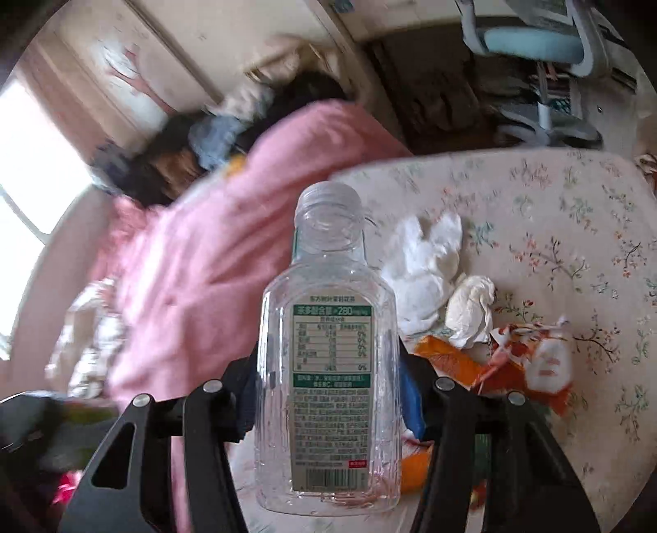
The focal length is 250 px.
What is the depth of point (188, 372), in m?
0.242
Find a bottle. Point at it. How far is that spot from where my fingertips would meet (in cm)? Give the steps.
Where the fingertips would meet: at (330, 345), depth ~ 12.9 cm
Bottle: at (327, 411), depth ~ 8.0 cm
Forward = object depth - fingertip depth = 8.0 - 12.9 = -4.9 cm
Right of the fingertips ~ -0.1 cm
Down from the fingertips ~ 1.2 cm
Total distance = sqrt(forward**2 + right**2 + down**2) = sqrt((-4.9)**2 + (-0.1)**2 + 1.2**2) = 5.0 cm
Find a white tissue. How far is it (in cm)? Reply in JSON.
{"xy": [468, 315], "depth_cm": 16.3}
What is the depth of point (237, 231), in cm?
33.5
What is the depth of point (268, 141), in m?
0.510
